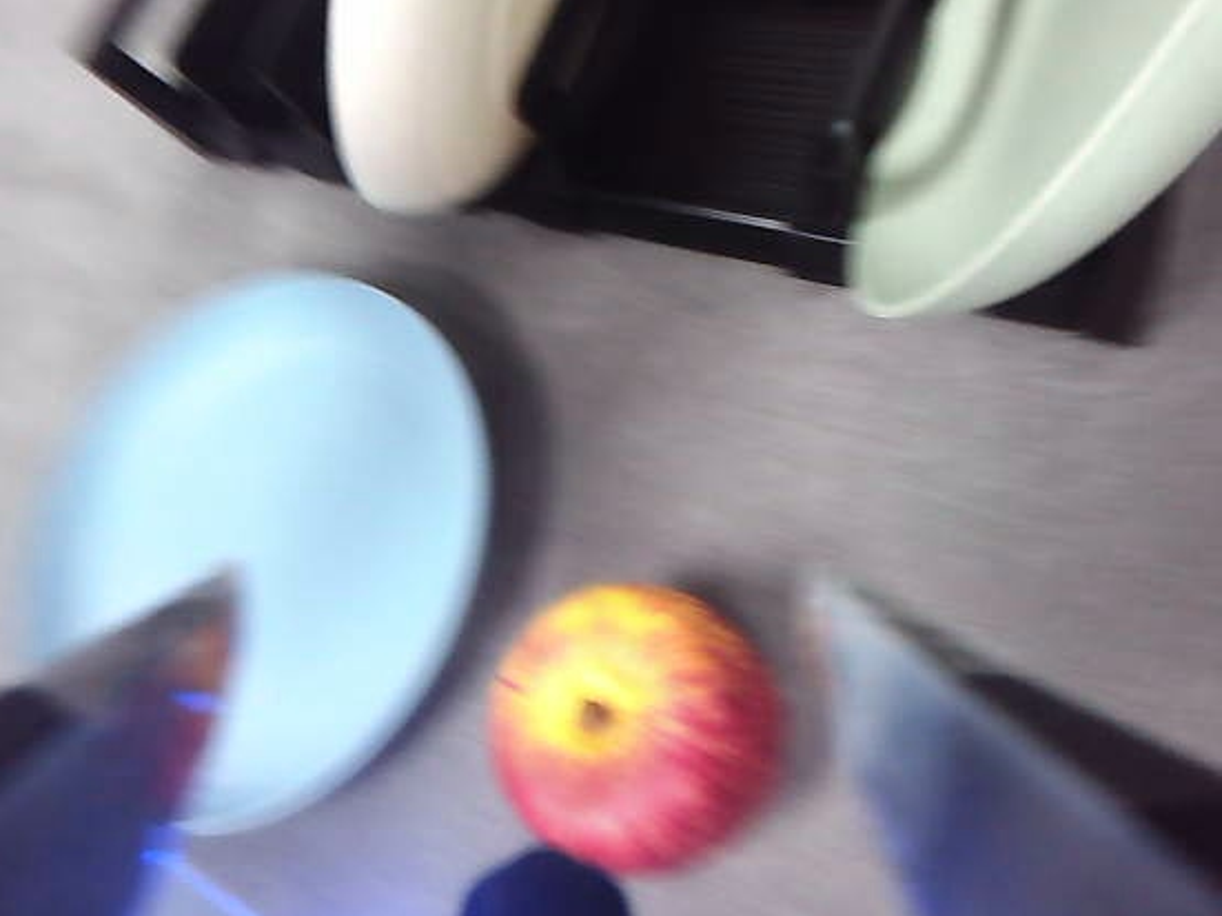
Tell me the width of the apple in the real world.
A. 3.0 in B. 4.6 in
A

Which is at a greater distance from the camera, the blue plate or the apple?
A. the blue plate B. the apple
A

